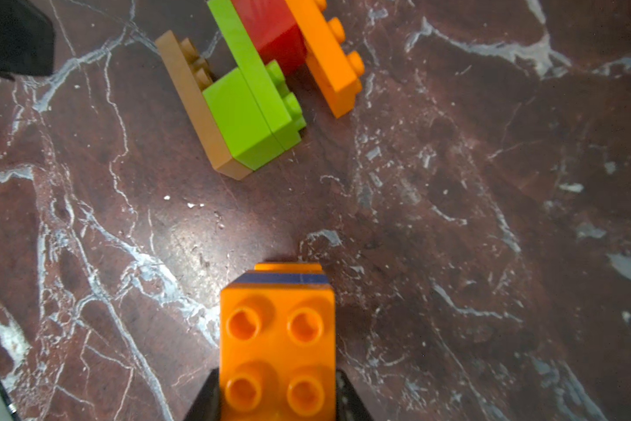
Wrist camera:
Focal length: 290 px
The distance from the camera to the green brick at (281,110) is 12.1 cm.
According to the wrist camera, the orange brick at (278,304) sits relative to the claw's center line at 3.2 cm up.
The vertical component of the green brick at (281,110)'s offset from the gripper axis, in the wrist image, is 7.0 cm up.
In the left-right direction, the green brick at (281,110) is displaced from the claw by 0.1 cm to the right.
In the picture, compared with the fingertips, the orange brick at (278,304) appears higher.
